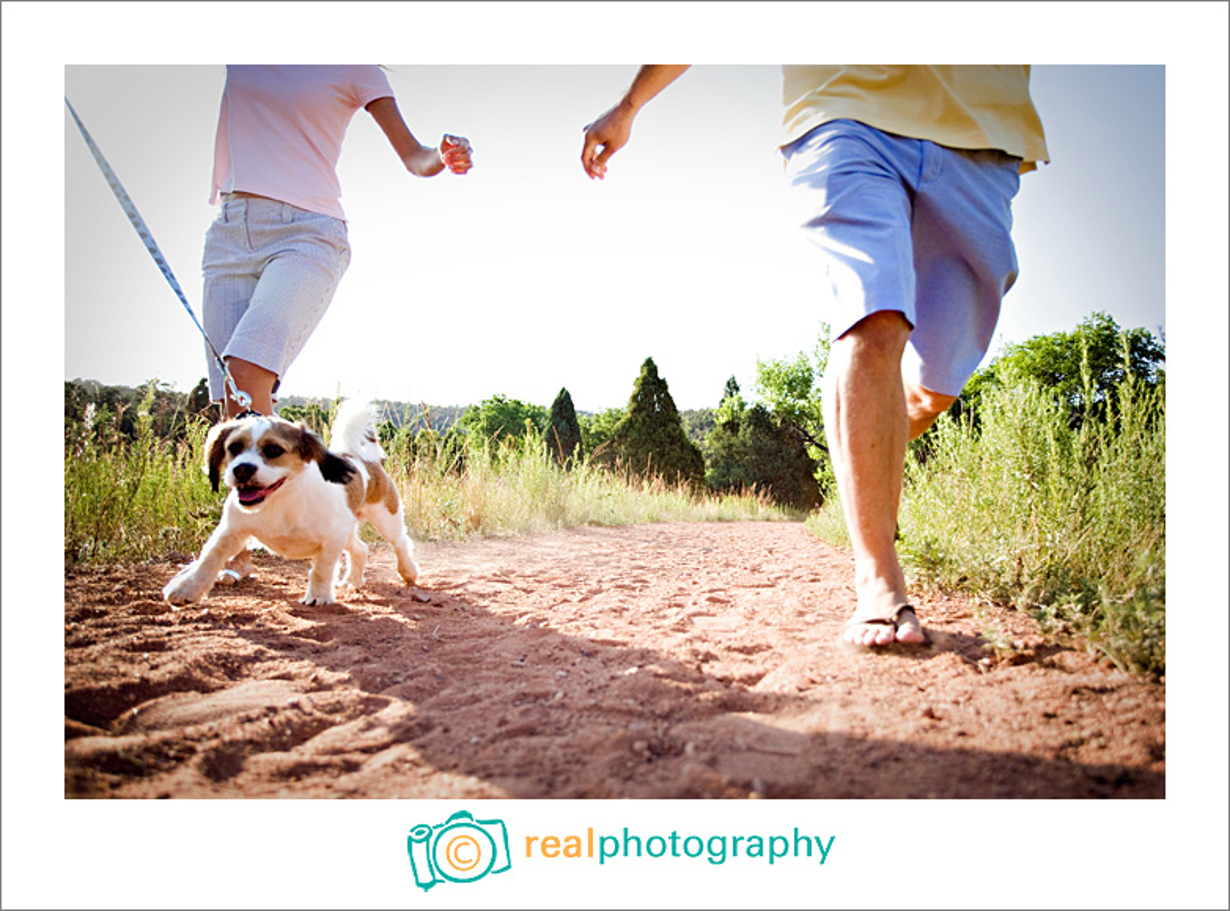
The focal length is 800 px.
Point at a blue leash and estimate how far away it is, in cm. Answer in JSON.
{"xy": [156, 255], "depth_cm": 167.0}
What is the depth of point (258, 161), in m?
1.95
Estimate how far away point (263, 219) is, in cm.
196.3
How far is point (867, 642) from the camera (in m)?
1.34
